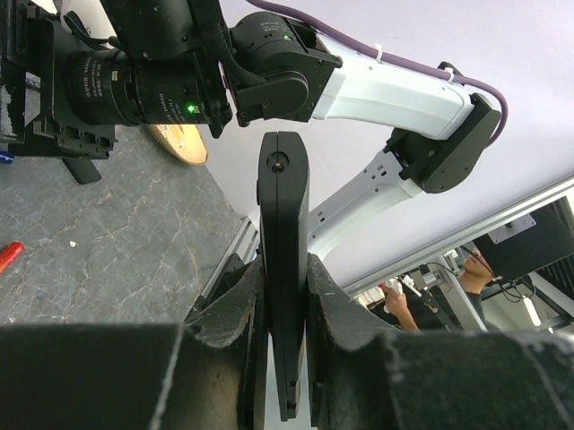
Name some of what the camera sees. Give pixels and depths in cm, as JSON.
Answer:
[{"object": "remote control", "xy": [283, 180], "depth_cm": 9.1}]

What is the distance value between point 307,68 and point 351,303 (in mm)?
216

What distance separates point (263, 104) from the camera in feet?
0.862

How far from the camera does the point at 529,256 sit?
91.8 cm

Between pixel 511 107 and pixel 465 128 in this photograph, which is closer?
pixel 465 128

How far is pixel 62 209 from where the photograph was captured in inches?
13.83

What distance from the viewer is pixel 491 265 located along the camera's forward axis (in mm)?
958

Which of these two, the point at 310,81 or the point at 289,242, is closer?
the point at 289,242

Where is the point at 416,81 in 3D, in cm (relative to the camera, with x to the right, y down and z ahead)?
(11.6, -12.7, 32.8)

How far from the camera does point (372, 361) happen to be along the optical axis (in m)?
0.037

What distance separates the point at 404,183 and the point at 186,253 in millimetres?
325

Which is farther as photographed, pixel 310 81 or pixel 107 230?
pixel 107 230

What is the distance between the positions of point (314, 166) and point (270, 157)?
2.422 feet

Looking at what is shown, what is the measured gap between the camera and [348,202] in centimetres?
47.4

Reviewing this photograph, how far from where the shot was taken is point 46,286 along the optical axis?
294 millimetres

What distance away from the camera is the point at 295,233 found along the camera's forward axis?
92mm

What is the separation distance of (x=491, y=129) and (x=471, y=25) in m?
0.473

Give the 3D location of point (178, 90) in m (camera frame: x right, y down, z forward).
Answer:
(-0.082, -0.090, 0.253)
